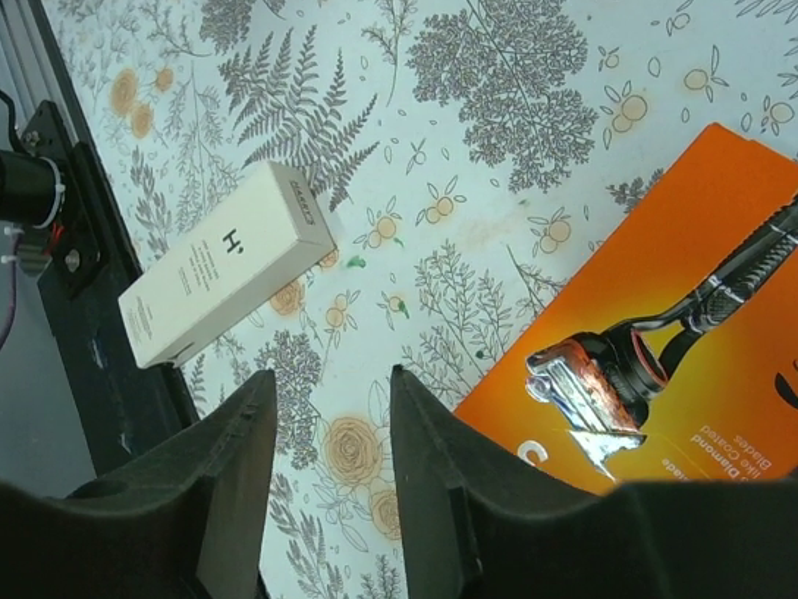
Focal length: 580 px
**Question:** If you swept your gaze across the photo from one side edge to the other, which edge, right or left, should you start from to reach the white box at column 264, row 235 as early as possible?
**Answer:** left

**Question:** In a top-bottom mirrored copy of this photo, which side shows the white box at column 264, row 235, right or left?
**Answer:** left

